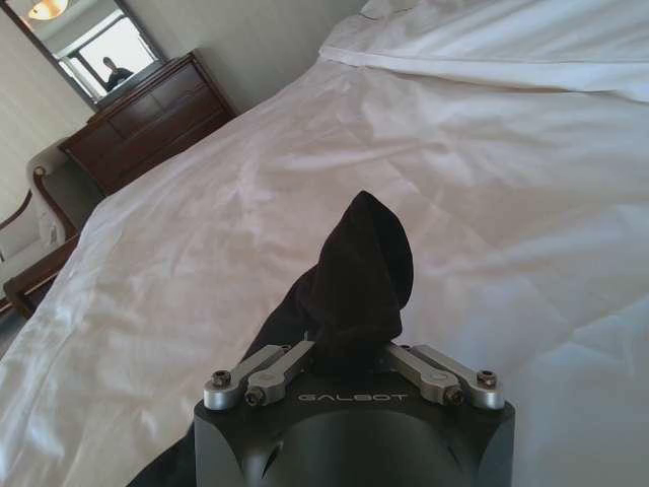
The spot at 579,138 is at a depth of 40 centimeters.
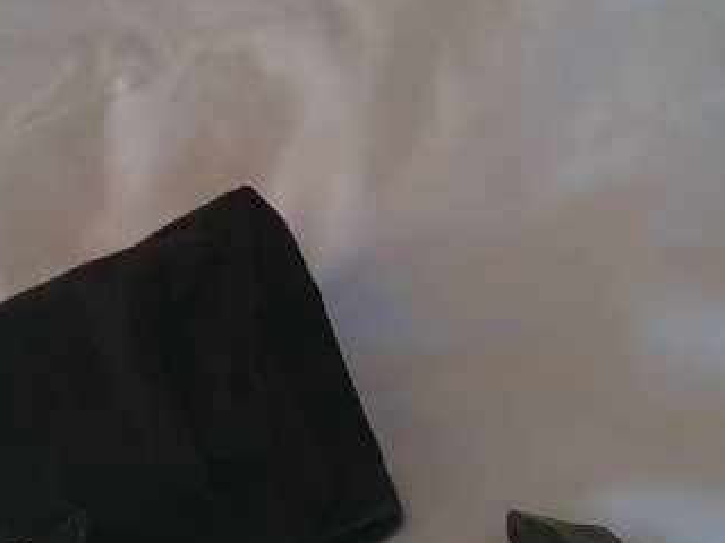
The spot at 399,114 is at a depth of 34 centimeters.
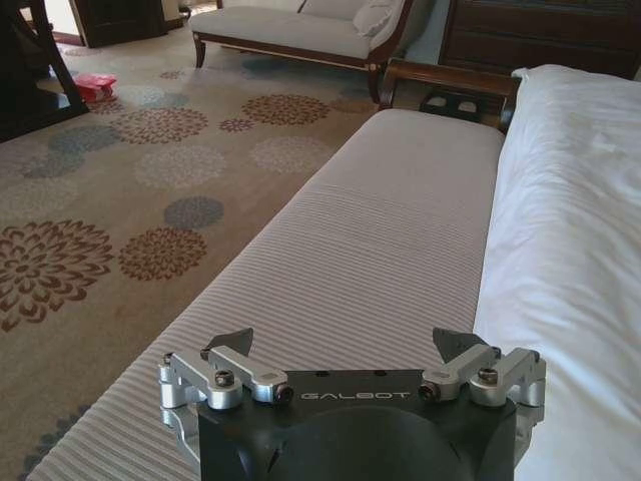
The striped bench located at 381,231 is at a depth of 84 centimeters.
